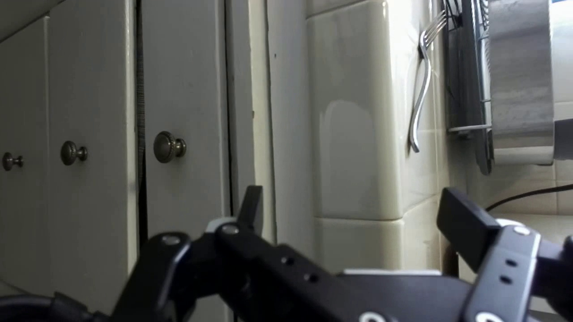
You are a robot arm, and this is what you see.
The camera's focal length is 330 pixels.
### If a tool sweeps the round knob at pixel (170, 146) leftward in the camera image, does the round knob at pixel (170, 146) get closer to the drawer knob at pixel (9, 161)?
Yes.

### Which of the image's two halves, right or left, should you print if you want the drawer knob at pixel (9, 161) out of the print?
Right.

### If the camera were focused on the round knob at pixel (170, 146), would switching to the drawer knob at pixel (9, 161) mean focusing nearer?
No.

